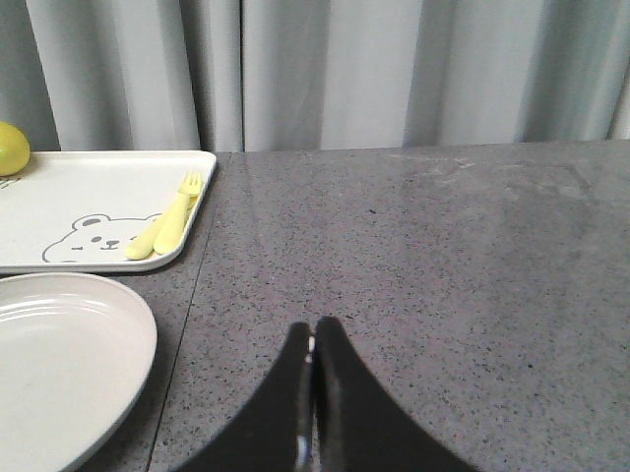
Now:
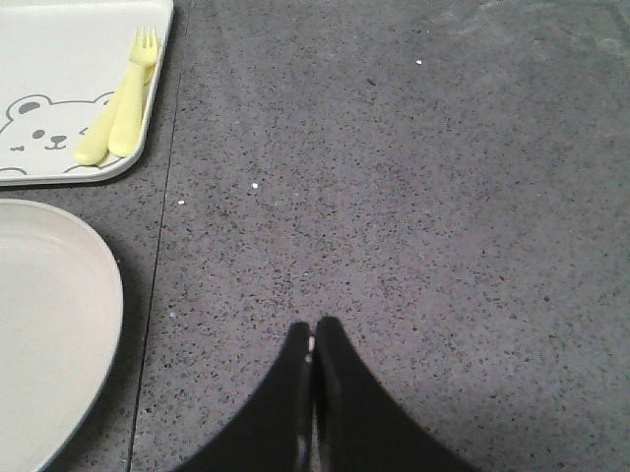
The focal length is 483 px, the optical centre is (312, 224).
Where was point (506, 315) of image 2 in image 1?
[494, 377]
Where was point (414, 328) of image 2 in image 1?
[411, 385]
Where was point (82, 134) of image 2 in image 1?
[132, 239]
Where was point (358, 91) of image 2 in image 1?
[362, 217]
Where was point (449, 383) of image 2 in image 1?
[444, 430]
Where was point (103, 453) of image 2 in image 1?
out of view
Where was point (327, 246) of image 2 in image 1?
hidden
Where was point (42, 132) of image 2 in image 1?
[100, 238]
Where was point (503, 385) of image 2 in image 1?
[494, 432]
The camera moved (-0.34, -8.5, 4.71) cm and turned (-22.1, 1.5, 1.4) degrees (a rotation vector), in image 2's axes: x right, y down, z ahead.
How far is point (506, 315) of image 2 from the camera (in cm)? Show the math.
Same point in image 1: (494, 377)
Lens distortion: small
With the camera's turn undone = (494, 377) rotated by (22.1, -1.5, -1.4) degrees = (474, 181)
Parallax in y = 181 - 315 = -134 px
Pixels from centre = 181 - 224 = -43 px
Depth = (focal length · move down - pixels from centre · move ahead) / parallax = (483 · (-8.5) - (-43) · 4.71) / (-134) = (-4105.5 - (-202.53)) / (-134) = -3902.97 / (-134) = 29.1 cm
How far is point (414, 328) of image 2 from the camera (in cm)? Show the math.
Same point in image 1: (411, 385)
Lens distortion: small
With the camera's turn undone = (411, 385) rotated by (22.1, -1.5, -1.4) degrees = (395, 191)
Parallax in y = 191 - 328 = -137 px
Pixels from centre = 191 - 224 = -33 px
Depth = (focal length · move down - pixels from centre · move ahead) / parallax = (483 · (-8.5) - (-33) · 4.71) / (-137) = (-4105.5 - (-155.43)) / (-137) = -3950.07 / (-137) = 28.8 cm
